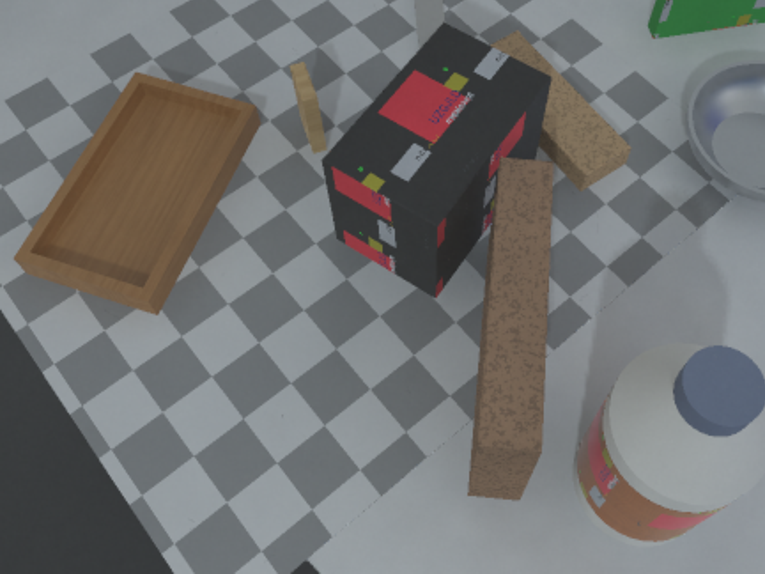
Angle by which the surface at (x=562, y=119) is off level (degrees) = 0
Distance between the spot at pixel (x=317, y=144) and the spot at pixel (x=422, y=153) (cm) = 11.1
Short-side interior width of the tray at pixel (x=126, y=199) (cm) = 6.7
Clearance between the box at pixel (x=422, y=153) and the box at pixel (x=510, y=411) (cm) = 0.7
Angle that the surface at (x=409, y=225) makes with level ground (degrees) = 90
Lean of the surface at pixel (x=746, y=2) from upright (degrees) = 0
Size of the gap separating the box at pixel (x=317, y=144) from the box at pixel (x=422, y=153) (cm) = 4.2
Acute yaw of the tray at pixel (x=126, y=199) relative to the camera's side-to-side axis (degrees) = 70
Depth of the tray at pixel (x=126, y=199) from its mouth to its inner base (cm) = 1.2
